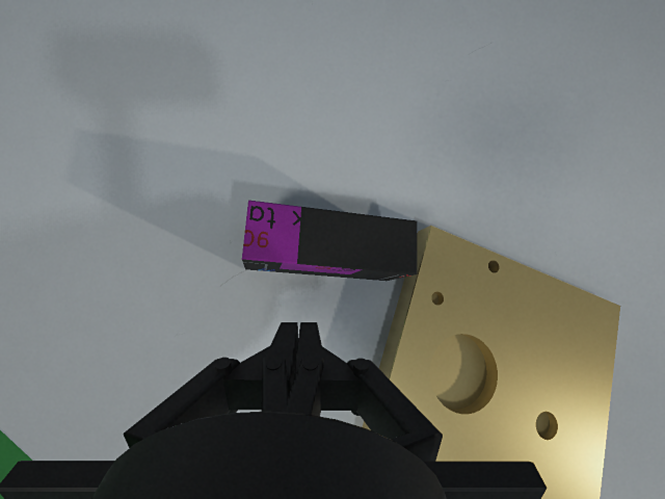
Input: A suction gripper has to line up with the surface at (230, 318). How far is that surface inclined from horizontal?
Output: roughly 0°
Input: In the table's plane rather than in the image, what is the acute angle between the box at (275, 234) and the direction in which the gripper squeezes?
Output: roughly 3°
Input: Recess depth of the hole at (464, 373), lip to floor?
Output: roughly 1 centimeter
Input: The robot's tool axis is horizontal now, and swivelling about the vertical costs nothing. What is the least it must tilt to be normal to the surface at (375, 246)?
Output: roughly 90°
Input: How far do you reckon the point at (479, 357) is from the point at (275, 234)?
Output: roughly 15 centimeters
